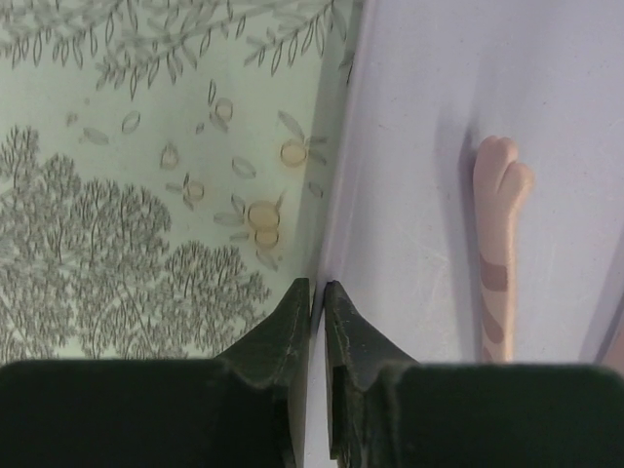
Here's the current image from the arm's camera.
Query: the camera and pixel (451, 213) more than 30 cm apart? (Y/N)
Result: N
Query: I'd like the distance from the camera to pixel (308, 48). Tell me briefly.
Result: I'd estimate 13.6 cm.
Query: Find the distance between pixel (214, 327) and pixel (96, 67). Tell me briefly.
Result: I'd say 9.5 cm.
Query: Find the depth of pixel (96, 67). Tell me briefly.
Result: 13.3 cm.
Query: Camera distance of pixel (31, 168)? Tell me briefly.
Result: Approximately 13.8 cm.
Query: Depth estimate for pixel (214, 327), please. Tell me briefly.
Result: Somewhere near 15.6 cm.
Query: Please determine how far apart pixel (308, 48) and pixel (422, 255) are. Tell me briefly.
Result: Somewhere around 8.2 cm.
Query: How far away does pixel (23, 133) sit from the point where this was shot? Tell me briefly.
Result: Somewhere near 13.6 cm.
